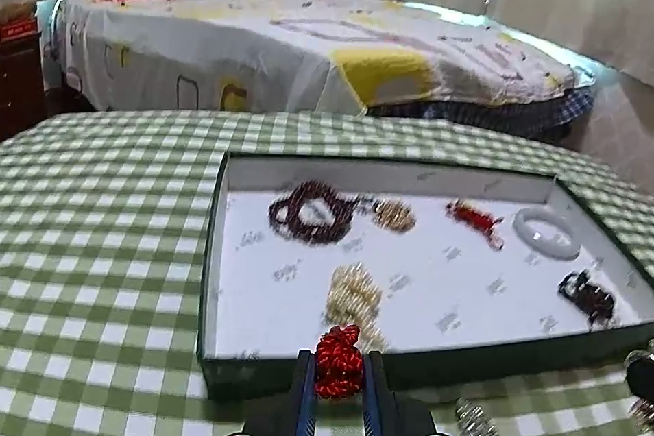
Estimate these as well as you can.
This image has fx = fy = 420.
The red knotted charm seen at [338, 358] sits 4.4 inches from the camera.
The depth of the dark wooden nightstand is 54.5 inches.
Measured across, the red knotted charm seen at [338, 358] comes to 0.5 inches.
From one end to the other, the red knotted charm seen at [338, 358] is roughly 0.8 inches.
